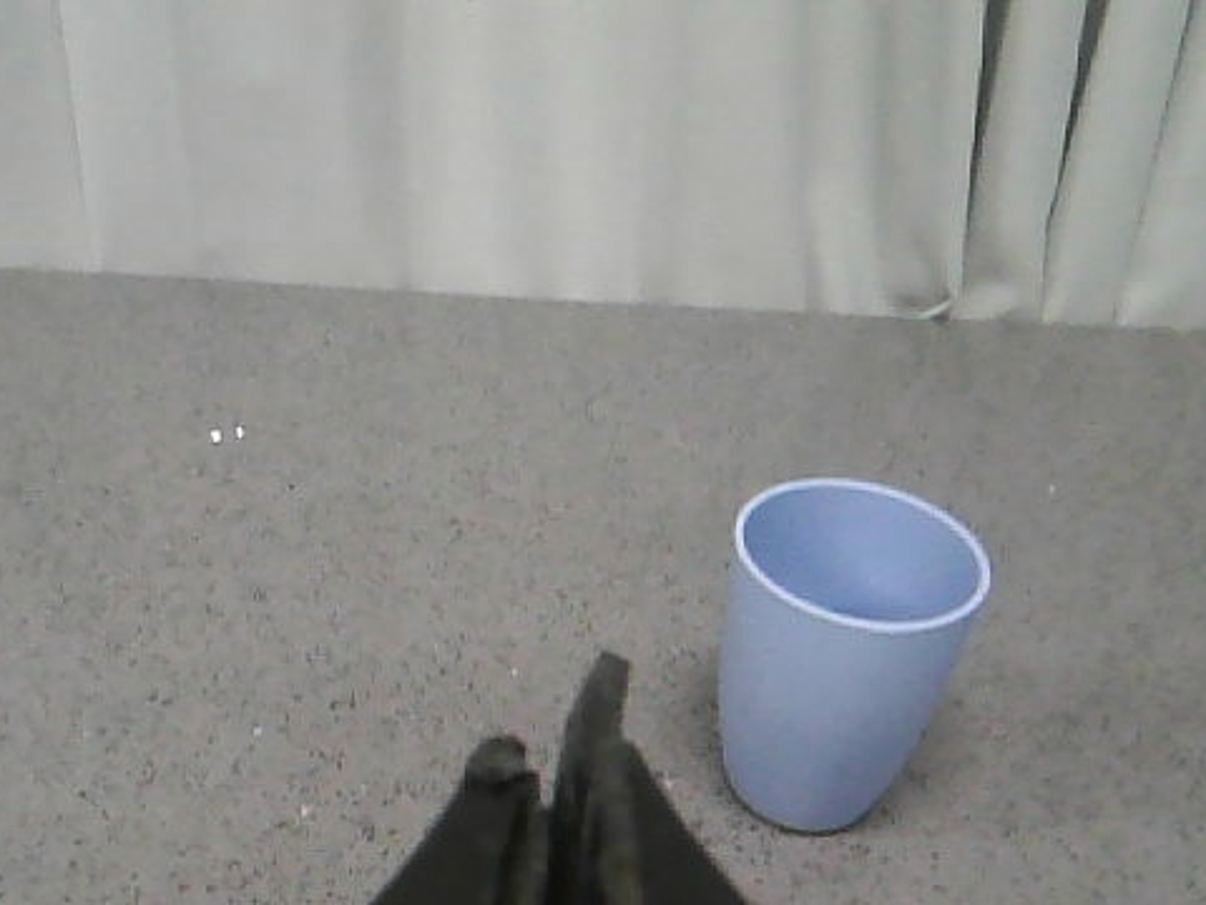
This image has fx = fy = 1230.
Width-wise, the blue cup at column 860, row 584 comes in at 7 centimetres.
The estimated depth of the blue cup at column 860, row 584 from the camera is 43 centimetres.
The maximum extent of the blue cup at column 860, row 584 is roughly 12 centimetres.
